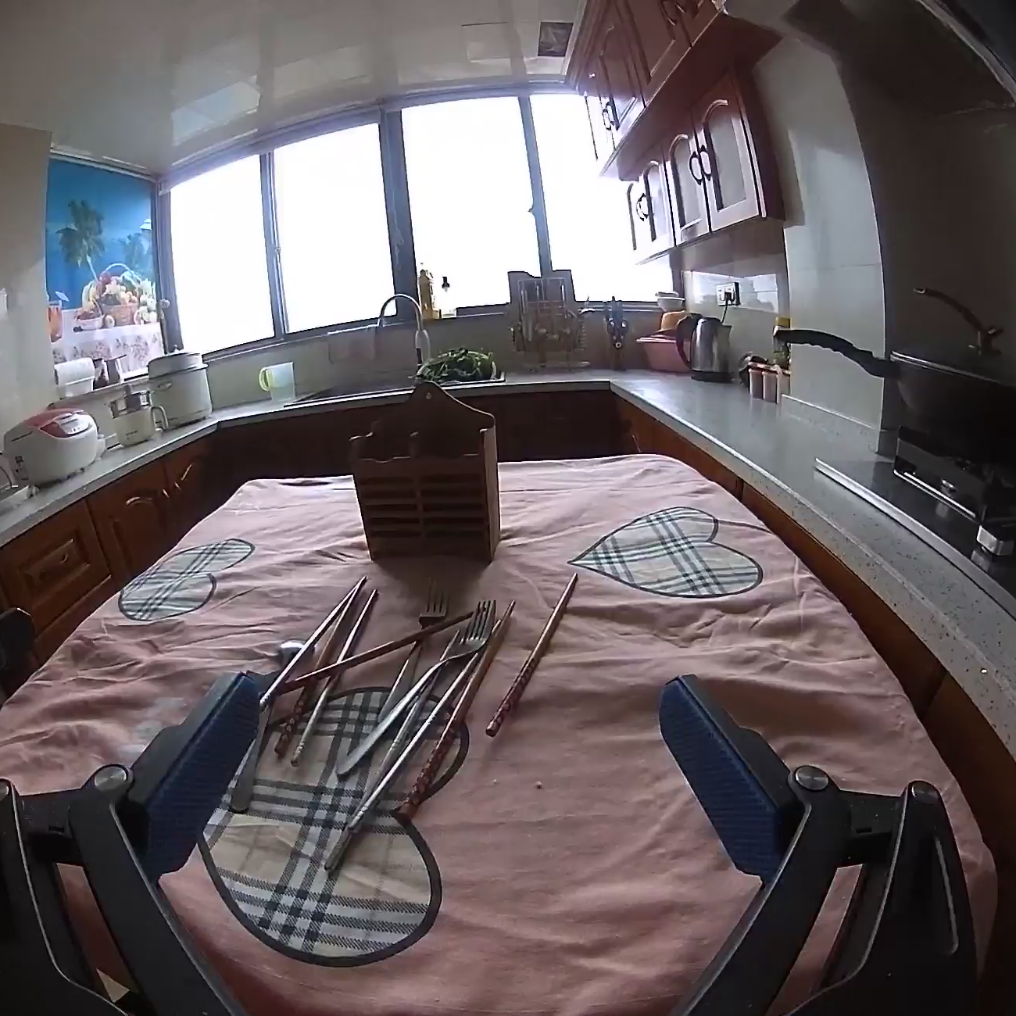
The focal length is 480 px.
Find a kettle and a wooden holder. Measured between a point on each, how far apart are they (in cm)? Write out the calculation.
Kettle: pixel (709, 358), depth ≈ 139.5 cm
Wooden holder: pixel (427, 463), depth ≈ 48.8 cm
Difference in the image plane ≈ 103.4 cm
Depth difference = 139.5 - 48.8 = 90.7 cm
Straight-line distance = √(difference in the image plane² + depth difference²) = √(103.4² + 90.7²) = 137.5 cm
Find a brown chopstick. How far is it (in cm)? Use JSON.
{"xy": [448, 735], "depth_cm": 29.0}
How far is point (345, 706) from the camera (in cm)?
32.7
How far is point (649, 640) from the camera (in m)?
0.36
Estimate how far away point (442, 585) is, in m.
0.47
